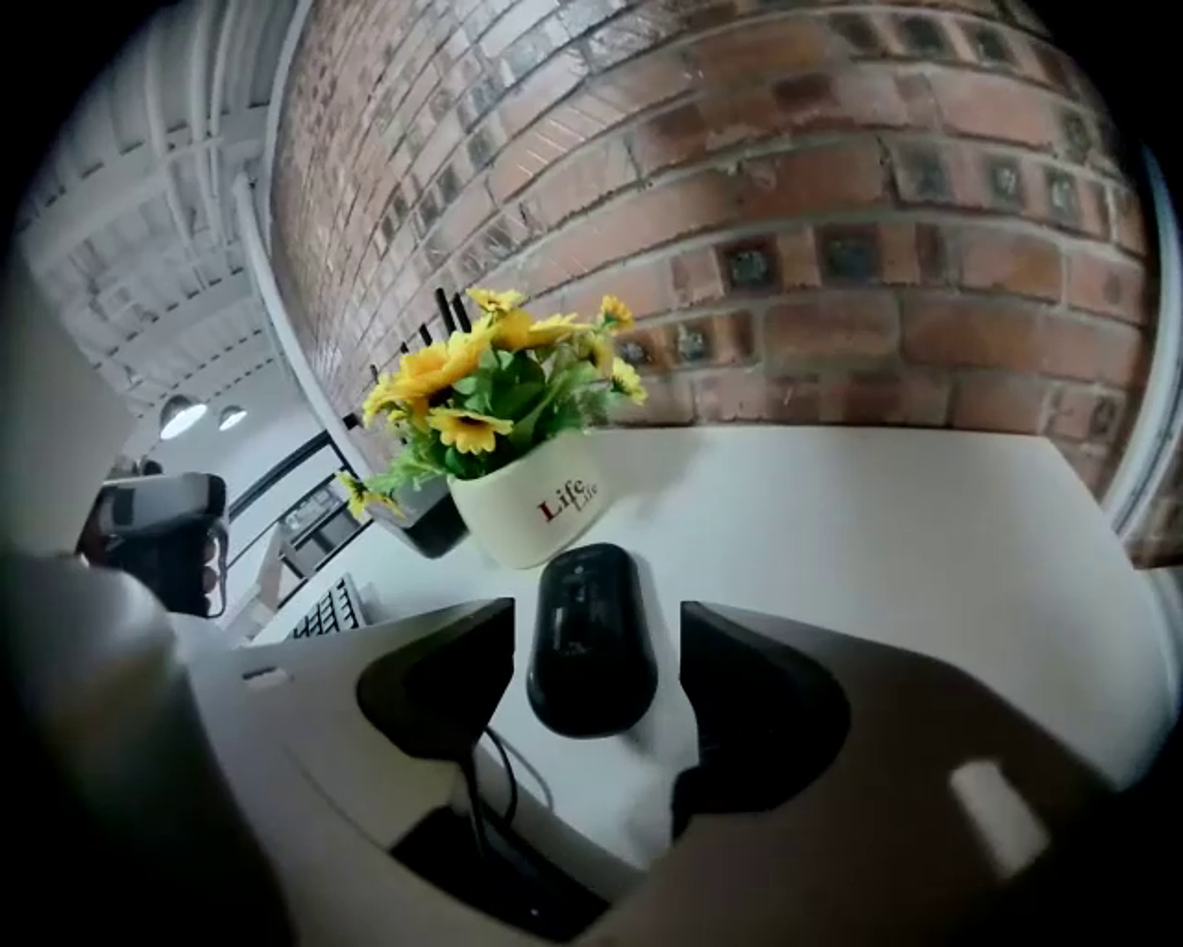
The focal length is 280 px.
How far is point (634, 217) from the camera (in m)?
0.20
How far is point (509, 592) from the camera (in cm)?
18.5
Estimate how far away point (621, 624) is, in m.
0.12
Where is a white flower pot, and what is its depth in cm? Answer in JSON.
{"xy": [536, 505], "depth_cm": 18.4}
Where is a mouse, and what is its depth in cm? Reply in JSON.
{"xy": [592, 648], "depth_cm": 10.8}
